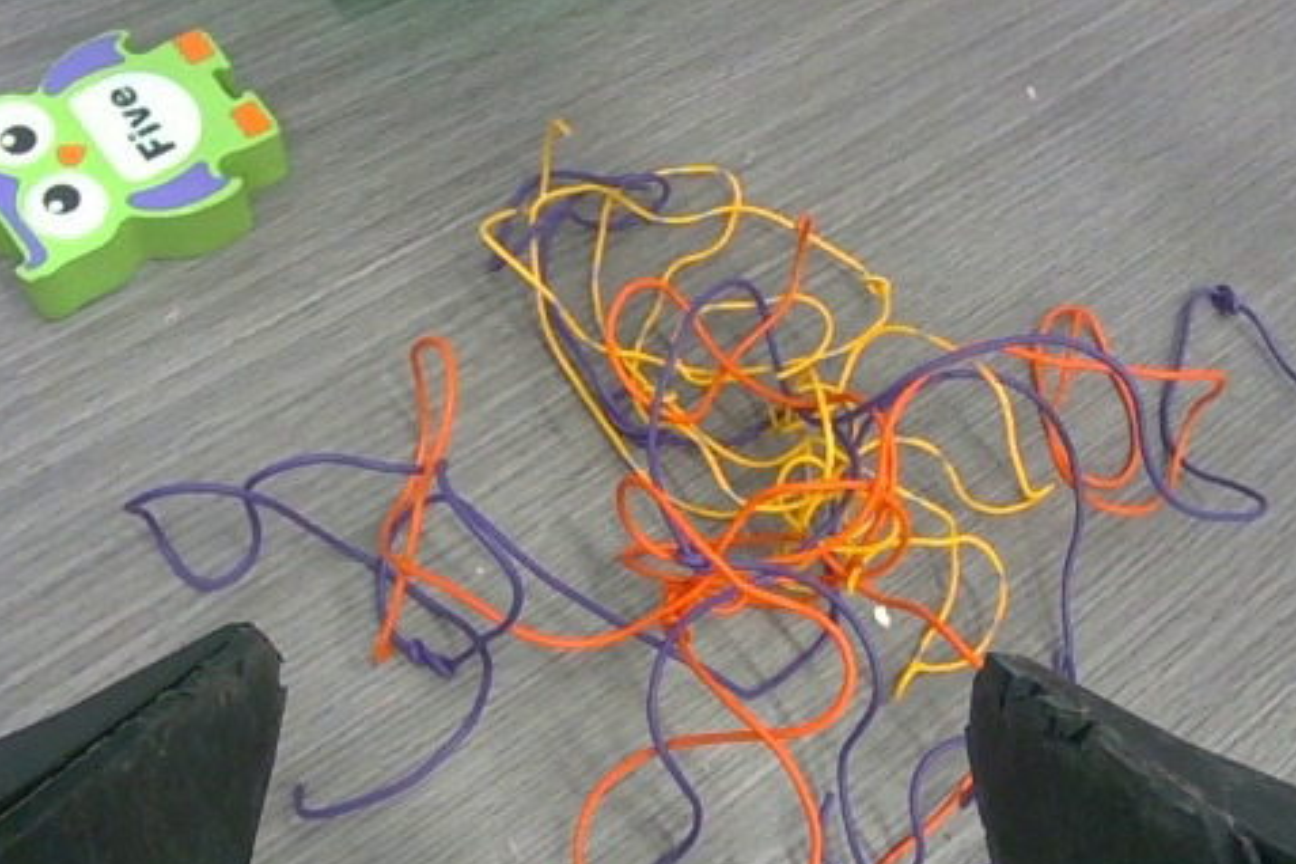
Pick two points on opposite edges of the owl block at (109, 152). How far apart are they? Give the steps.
Actual size ≈ 5.2 cm
Edges: (61, 62), (165, 255)
Size in pixels = √((165 - 61)² + (255 - 62)²) = 219 px
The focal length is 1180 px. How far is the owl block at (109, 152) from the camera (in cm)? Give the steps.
Distance = focal length · actual size / size in pixels = 1180 · 5.2 / 219 = 28.0 cm
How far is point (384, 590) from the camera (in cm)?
26.4
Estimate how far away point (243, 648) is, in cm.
13.6
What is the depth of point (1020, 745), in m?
0.128
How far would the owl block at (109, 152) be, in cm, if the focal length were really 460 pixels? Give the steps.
Distance = focal length · actual size / size in pixels = 460 · 5.2 / 219 = 10.9 cm
